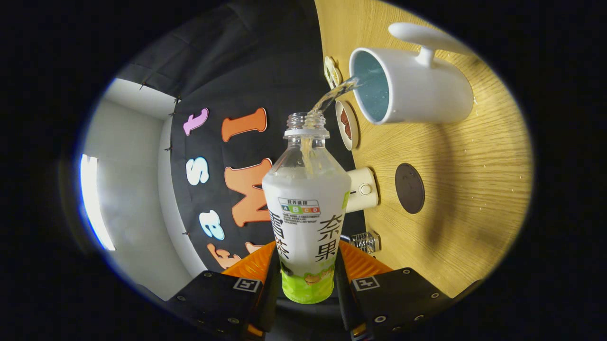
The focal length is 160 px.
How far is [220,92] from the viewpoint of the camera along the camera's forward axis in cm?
79.4

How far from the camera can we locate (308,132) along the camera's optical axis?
90 mm

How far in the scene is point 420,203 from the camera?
20.2 centimetres

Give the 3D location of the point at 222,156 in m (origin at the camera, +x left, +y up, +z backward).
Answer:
(0.480, 0.129, -0.774)

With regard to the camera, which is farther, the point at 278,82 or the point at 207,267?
the point at 207,267

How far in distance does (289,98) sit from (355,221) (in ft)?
2.553

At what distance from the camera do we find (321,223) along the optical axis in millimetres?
86

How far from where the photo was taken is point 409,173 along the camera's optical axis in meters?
0.228

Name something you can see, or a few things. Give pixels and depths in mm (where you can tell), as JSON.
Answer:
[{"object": "white cup", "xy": [417, 88]}, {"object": "clear bottle", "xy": [306, 208]}, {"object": "wooden table", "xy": [469, 189]}, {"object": "small white dish", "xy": [347, 123]}, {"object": "round dark coaster", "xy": [409, 188], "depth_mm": 234}]

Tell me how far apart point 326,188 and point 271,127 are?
72.8 centimetres

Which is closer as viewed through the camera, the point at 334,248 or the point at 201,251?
the point at 334,248

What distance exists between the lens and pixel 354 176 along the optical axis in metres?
0.395

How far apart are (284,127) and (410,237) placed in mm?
703

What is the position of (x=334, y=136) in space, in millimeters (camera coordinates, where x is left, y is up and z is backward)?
(-120, 210, -676)

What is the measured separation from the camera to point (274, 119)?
2.366 ft

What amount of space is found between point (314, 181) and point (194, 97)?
4.694 ft

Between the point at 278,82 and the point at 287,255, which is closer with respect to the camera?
the point at 287,255

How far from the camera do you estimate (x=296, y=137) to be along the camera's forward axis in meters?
0.092
